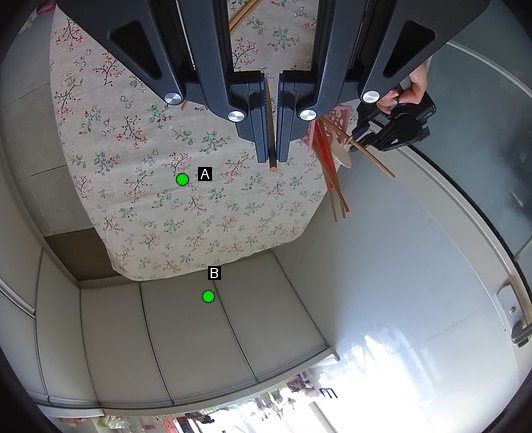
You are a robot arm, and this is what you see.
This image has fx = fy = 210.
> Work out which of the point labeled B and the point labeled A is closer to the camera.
the point labeled A
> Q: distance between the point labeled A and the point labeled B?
758 millimeters
